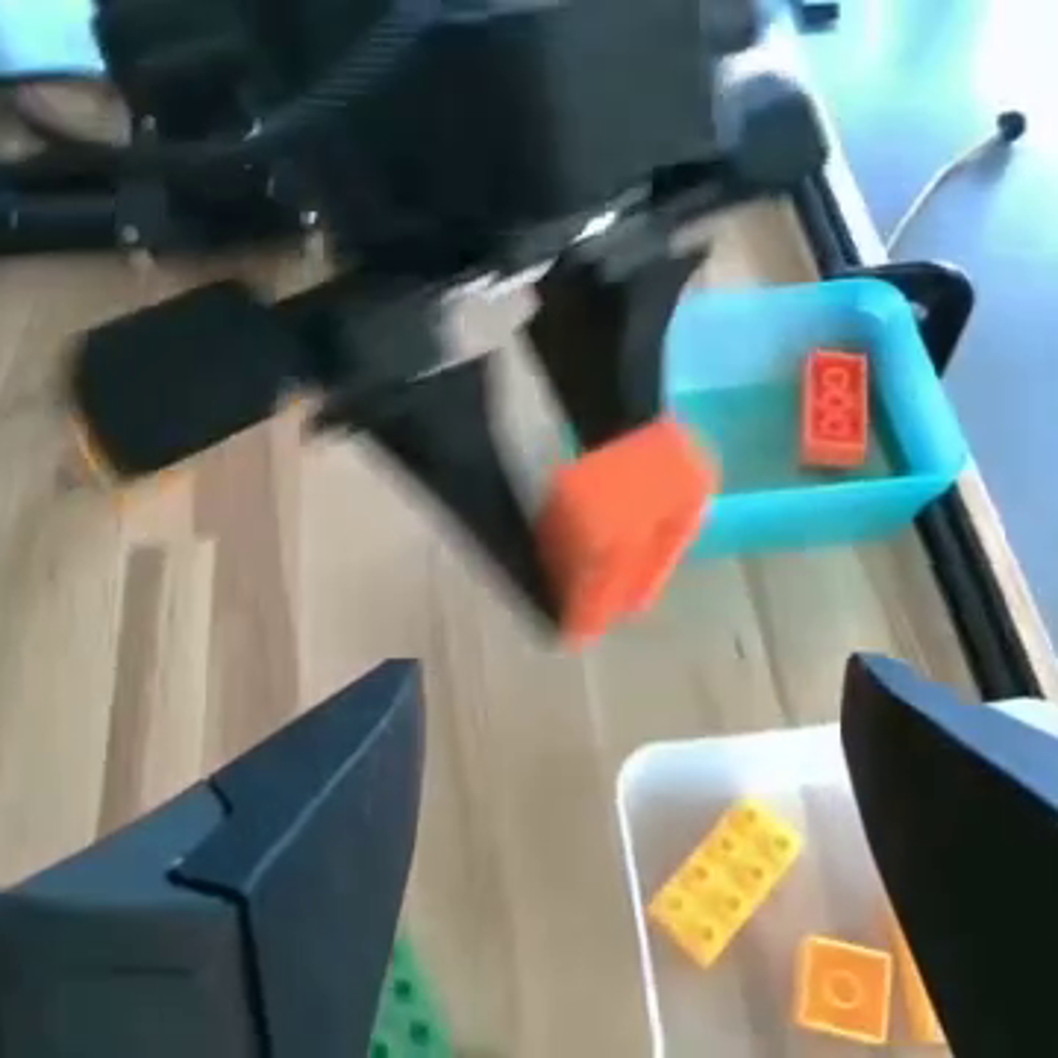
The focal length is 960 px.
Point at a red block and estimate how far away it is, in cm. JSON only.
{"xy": [836, 409], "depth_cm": 50.7}
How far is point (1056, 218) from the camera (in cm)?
184.9
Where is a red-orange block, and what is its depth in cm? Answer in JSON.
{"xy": [621, 527], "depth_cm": 22.7}
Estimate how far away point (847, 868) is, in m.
0.409
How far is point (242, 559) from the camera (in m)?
0.484
